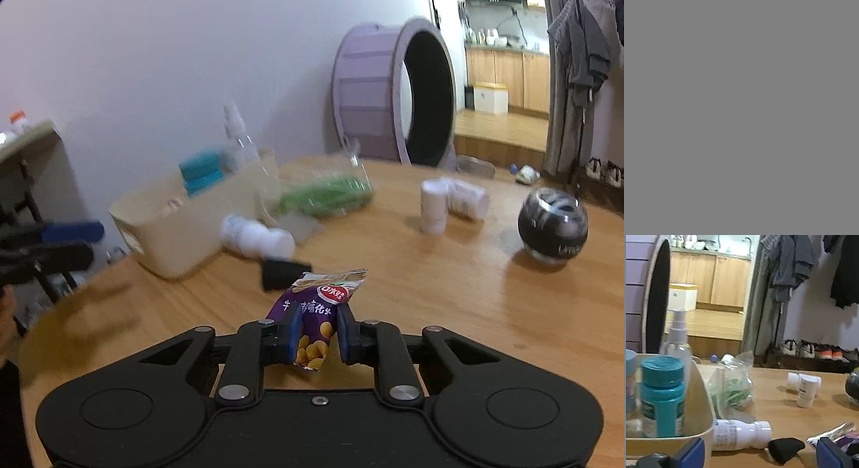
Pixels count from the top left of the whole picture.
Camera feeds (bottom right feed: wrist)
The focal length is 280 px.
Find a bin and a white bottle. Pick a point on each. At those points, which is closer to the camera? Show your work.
Bin: at (629, 448), depth ≈ 17.8 cm
White bottle: at (740, 433), depth ≈ 29.5 cm
Depths: 17.8 < 29.5
Closer: bin
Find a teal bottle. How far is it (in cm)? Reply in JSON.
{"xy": [662, 397], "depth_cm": 25.7}
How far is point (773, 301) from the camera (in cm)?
200.8
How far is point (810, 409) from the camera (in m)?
0.444
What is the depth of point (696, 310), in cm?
340.3
